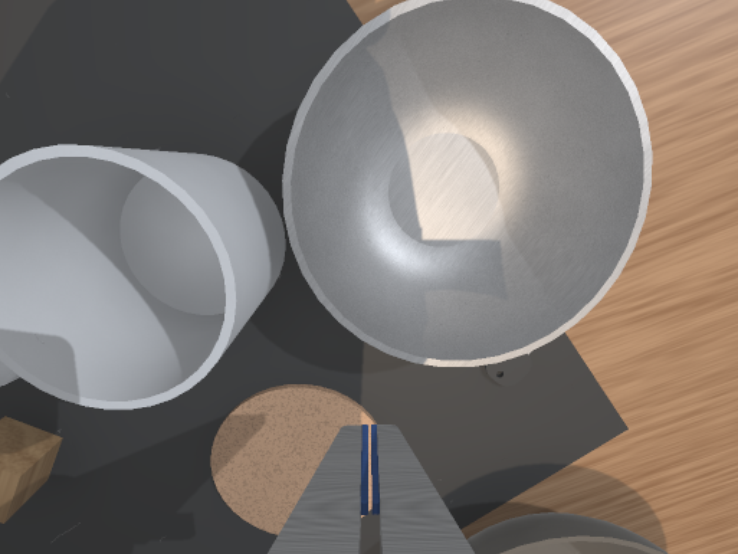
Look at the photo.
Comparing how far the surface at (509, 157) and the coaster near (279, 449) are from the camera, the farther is the coaster near (279, 449).
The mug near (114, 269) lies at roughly 20 cm from the camera.
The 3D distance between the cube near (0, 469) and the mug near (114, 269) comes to 11 cm.
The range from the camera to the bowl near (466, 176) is 20 cm.
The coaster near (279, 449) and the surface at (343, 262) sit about 12 cm from each other.
